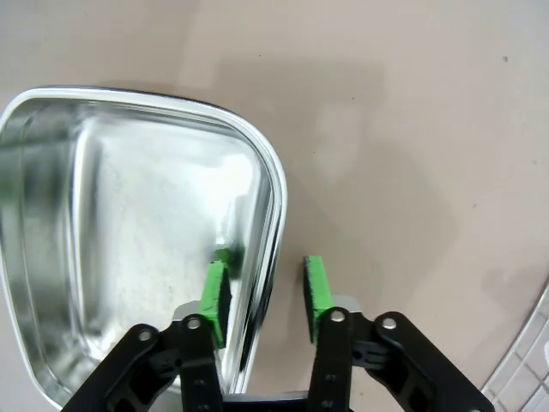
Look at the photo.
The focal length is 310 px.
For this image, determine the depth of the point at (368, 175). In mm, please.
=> Roughly 146 mm.
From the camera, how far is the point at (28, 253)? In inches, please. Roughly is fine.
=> 5 in.
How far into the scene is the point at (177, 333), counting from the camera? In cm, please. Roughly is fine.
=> Depth: 10 cm.
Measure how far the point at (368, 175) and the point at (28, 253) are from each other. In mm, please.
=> approx 187 mm
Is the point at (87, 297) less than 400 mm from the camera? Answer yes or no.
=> Yes.
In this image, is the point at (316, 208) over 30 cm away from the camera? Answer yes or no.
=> No.
